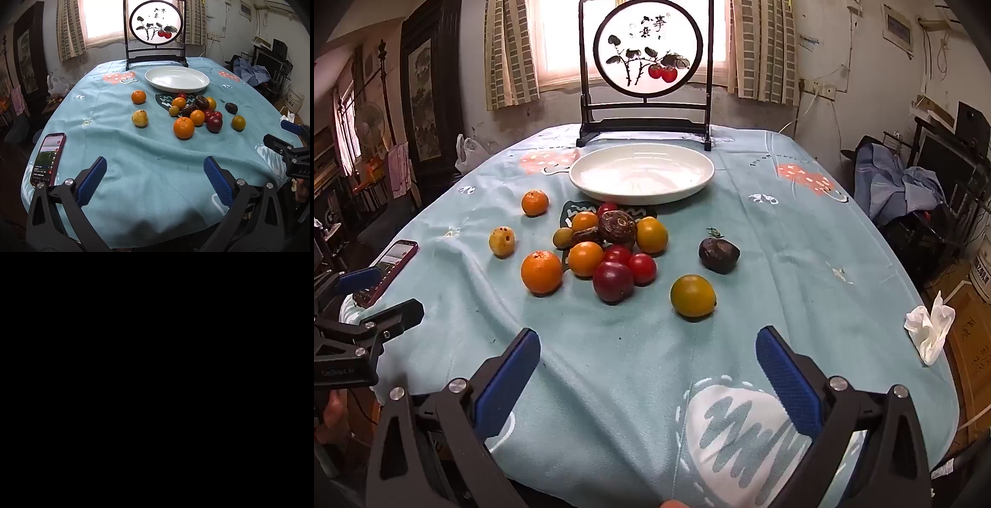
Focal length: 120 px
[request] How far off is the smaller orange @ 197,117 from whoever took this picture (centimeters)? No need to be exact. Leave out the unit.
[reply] 26
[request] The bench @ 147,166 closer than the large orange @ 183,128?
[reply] Yep
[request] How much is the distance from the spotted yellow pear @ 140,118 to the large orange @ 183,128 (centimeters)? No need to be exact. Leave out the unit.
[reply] 10
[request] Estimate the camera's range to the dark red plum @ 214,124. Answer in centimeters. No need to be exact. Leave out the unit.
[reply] 25
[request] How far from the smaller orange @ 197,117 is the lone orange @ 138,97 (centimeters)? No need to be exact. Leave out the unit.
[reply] 18
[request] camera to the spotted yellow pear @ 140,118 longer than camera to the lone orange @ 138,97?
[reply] Nope
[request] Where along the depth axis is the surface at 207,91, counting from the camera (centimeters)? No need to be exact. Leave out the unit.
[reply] 41
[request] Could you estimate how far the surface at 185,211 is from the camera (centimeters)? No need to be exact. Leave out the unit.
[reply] 13
